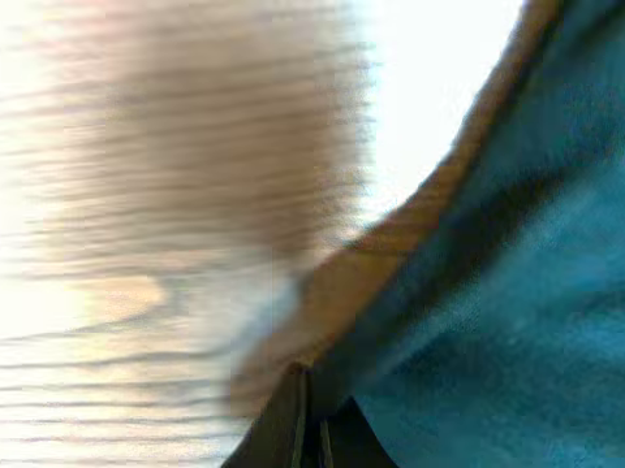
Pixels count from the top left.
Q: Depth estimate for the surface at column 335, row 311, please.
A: around 115 mm
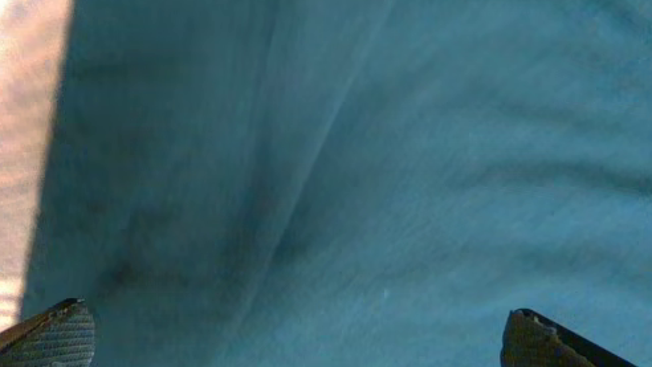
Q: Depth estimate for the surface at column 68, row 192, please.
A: around 171 mm
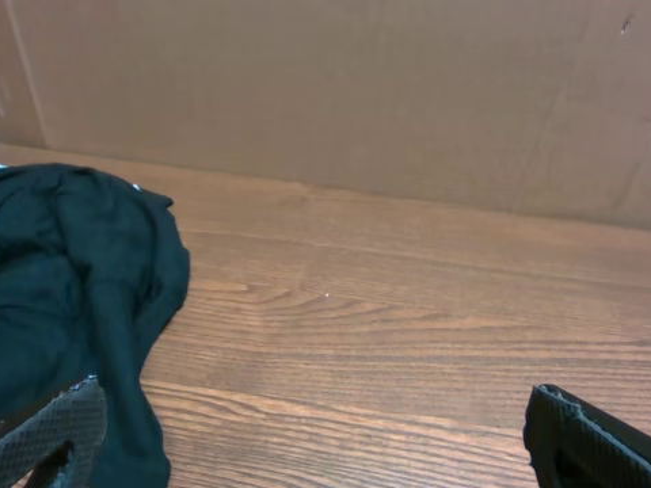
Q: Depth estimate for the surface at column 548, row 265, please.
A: around 492 mm
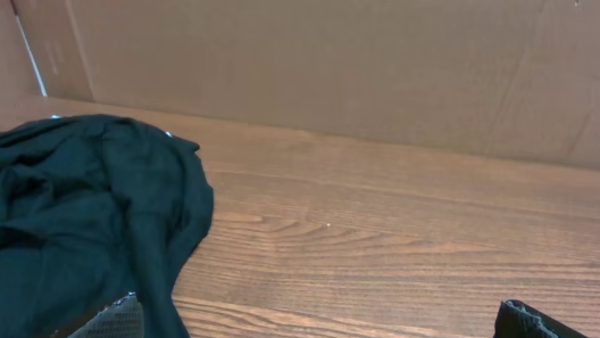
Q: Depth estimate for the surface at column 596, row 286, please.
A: around 338 mm
